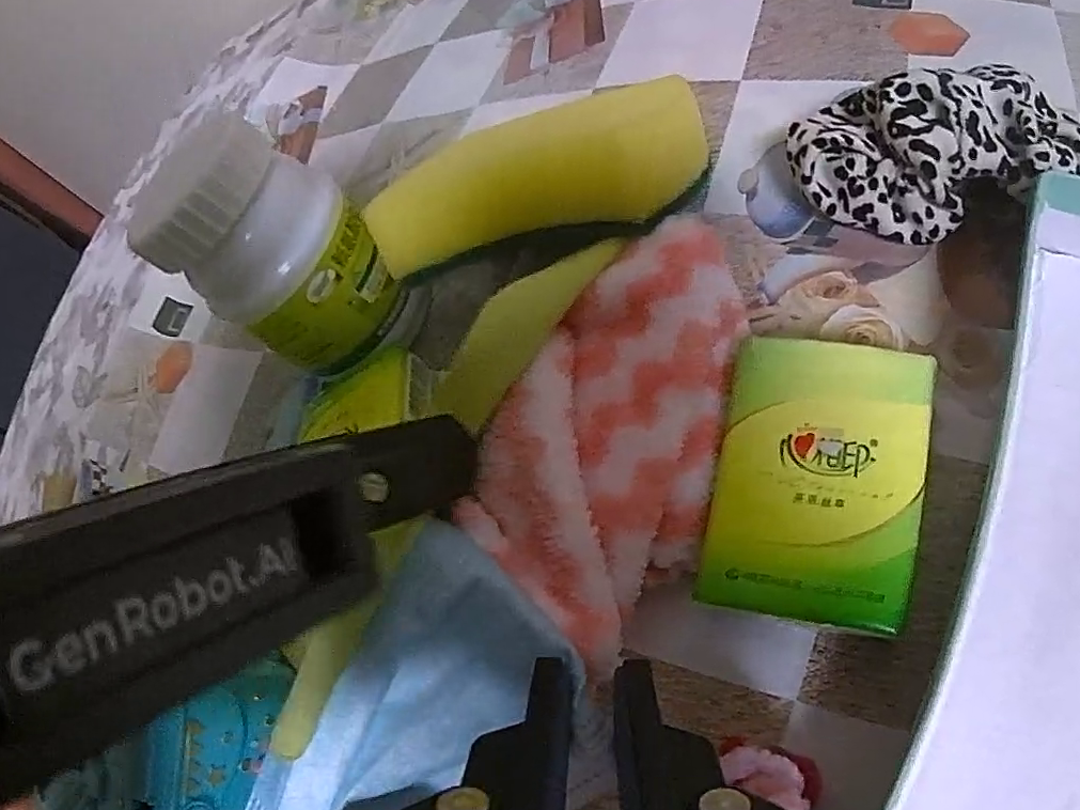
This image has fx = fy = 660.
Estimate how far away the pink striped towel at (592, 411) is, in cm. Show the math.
Actual size ≈ 4.9 cm
Opposite edges: (530, 366), (708, 497)
Size in pixels = √((708 − 530)² + (497 − 366)²) = 221 px
Distance from the camera = focal length × actual size / size in pixels = 660 × 4.9 / 221 = 14.6 cm
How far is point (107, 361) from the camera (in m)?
0.355
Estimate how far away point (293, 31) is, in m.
0.410
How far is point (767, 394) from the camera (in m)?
0.141
